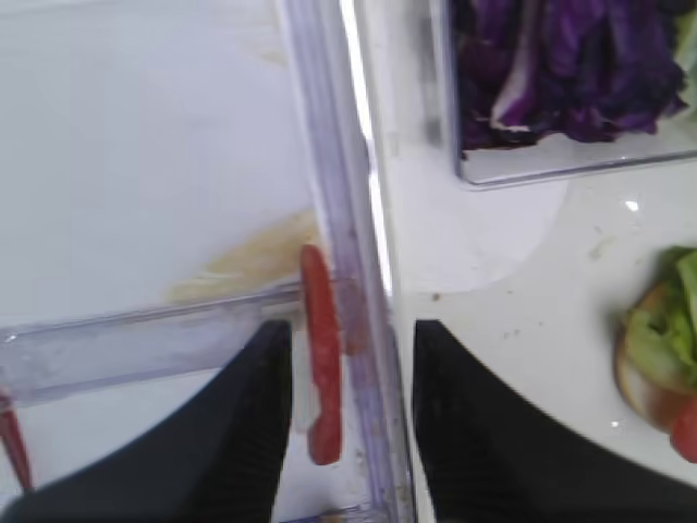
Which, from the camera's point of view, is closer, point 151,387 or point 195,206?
point 195,206

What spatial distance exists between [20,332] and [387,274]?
0.543 ft

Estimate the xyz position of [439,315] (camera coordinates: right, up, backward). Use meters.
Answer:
(0.043, -0.038, -0.258)

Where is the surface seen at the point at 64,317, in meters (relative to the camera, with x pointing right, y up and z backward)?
(-0.126, -0.036, -0.238)

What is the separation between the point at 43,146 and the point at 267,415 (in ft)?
0.579

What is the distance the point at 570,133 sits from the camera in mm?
210

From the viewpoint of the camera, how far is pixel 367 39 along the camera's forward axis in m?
0.214

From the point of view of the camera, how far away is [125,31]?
204mm

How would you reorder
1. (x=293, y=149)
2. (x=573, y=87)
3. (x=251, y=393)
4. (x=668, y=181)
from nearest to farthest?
(x=251, y=393) → (x=573, y=87) → (x=293, y=149) → (x=668, y=181)

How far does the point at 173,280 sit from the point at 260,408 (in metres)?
0.165

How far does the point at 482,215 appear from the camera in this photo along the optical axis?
24.4 cm

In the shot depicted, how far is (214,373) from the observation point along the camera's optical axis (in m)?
0.255

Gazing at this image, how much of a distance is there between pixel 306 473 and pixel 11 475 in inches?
5.65

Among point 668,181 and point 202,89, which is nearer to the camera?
point 202,89

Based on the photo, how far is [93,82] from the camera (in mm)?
208

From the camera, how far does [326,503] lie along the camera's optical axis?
0.946 feet

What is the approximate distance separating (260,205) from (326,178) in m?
0.031

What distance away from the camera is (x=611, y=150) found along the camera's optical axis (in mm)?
241

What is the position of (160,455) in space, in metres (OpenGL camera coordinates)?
(-0.023, -0.027, -0.067)

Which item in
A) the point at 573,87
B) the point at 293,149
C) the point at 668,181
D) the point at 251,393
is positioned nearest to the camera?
the point at 251,393

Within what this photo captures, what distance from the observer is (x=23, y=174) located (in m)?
0.217

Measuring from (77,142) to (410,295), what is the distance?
157 millimetres

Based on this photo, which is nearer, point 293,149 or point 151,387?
point 293,149
